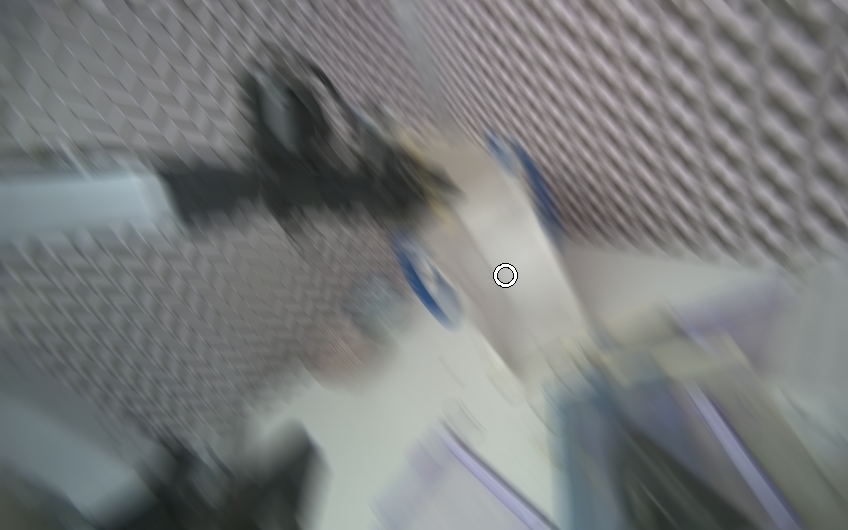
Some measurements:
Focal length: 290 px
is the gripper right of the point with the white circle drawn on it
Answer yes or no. No.
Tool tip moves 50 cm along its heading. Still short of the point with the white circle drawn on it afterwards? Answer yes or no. No.
